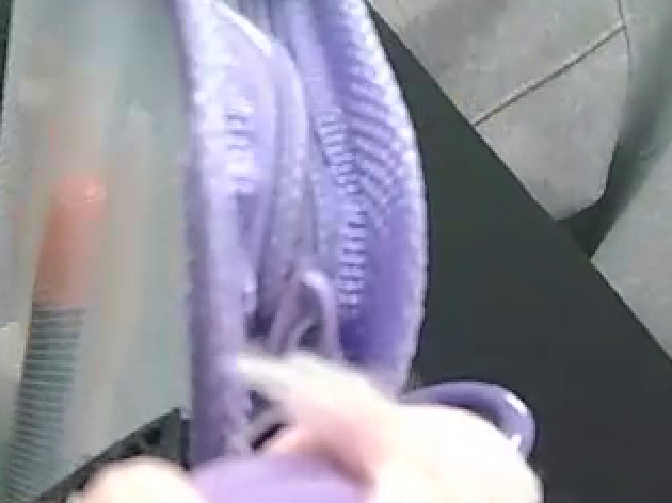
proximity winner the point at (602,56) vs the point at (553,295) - the point at (553,295)
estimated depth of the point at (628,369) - 49.7 cm
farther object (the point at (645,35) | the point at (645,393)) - the point at (645,35)
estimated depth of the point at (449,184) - 54.2 cm
